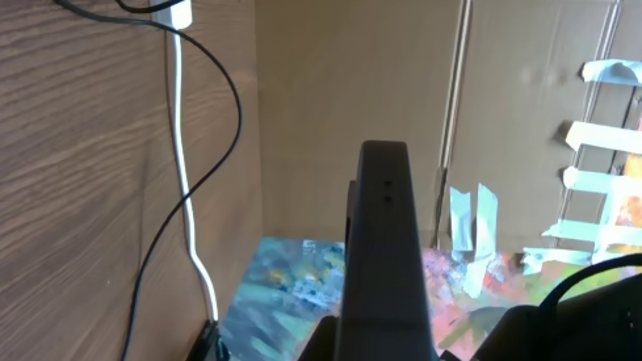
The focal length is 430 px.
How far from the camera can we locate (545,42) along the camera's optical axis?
0.88m

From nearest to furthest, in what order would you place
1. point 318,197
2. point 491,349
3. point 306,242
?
point 491,349 < point 318,197 < point 306,242

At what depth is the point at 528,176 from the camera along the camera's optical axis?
986 millimetres

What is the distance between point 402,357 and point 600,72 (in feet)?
3.44

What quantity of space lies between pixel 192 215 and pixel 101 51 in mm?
272

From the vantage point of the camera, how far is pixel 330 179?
1.04 meters

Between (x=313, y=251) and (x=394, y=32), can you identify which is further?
(x=313, y=251)

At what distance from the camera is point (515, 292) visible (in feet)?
3.65

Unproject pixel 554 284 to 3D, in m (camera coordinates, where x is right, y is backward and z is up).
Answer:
(0.628, -1.090, -0.279)

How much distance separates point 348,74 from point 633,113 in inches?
25.55

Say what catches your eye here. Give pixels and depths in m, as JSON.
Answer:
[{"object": "phone", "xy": [385, 278], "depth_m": 0.078}]

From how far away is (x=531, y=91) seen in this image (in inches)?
36.02

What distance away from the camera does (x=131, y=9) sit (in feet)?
1.38

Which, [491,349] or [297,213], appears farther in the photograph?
[297,213]

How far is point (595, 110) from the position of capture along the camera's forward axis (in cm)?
91.2

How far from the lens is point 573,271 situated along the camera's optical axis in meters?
1.07

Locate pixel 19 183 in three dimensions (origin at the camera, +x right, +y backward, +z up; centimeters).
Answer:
(-21.1, -31.6, -0.2)

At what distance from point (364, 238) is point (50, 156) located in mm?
337
